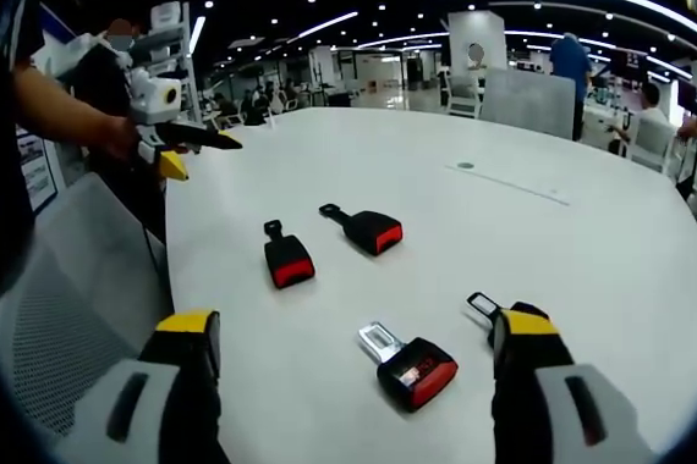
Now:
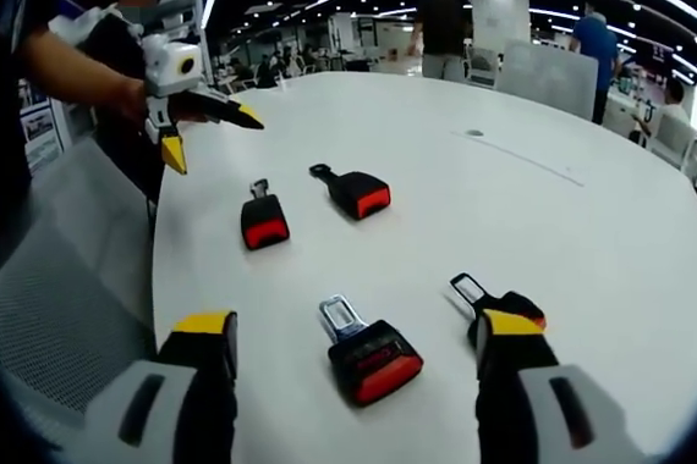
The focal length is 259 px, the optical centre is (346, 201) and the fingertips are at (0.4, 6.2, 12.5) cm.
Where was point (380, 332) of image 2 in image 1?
[420, 347]
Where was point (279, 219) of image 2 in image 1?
[306, 258]
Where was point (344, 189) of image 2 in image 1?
[360, 228]
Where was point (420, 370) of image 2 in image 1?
[455, 373]
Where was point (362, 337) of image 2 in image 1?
[404, 353]
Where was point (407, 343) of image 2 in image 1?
[444, 353]
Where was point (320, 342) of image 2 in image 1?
[363, 363]
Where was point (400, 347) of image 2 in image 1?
[439, 357]
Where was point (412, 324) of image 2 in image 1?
[440, 339]
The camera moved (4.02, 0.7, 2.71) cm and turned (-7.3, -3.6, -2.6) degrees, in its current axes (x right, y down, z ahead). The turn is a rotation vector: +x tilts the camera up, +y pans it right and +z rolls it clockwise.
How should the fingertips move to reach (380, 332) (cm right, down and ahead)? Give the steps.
Match in image 1: (420, 347)
Lens distortion: too large to triangulate
Depth ≈ 14.9 cm
Right of the camera ≈ 2.2 cm
Down from the camera ≈ 8.4 cm
Offset = (right, down, depth) − fingertips = (2.2, 8.4, 14.9) − (0.4, 6.2, 12.5) = (1.8, 2.2, 2.4) cm
Would the fingertips close on that exact spot? no
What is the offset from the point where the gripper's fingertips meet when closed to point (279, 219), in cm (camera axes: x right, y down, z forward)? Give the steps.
Match in image 1: (306, 258)
Lens distortion: small
With the camera's turn undone = (306, 258) rotated by (7.3, 3.6, 2.6) degrees = (321, 222)
Disparity in x = 321 − 279 = 42 px
Pixels from centre = 321 − 346 = -25 px
Depth = (focal length × move right − pixels from centre × move ahead) / disparity = (259 × 4.02 − (-25) × 2.71) / 42 = (1041.18 − (-67.75)) / 42 = 1108.93 / 42 = 26.4 cm
Right of the camera ≈ -7.0 cm
Down from the camera ≈ 1.9 cm
Offset = (right, down, depth) − fingertips = (-7.0, 1.9, 26.4) − (0.4, 6.2, 12.5) = (-7.4, -4.3, 13.9) cm
Would the fingertips close on that exact spot? no
